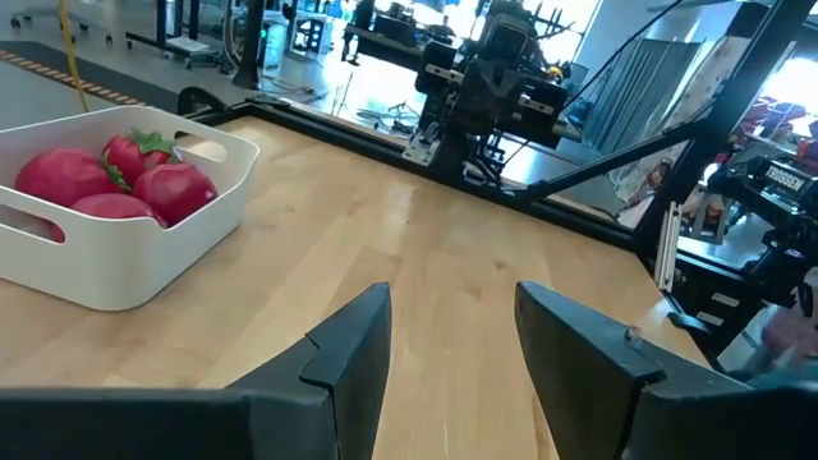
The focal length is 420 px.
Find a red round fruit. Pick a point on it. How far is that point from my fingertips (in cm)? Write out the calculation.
Where the fingertips would meet: pixel (450, 306), depth ~ 11.0 cm
Red round fruit: pixel (174, 187), depth ~ 33.7 cm
Ahead = object depth - fingertip depth = 33.7 - 11.0 = 22.7 cm
Right of the fingertips ~ -20.5 cm
Down from the fingertips ~ -5.7 cm
Straight-line distance = sqrt(ahead**2 + right**2 + down**2) = sqrt(22.7**2 + (-20.5)**2 + (-5.7)**2) = 31.1 cm
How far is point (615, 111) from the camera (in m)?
4.56
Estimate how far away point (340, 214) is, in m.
0.52
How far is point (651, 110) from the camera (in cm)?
405.8
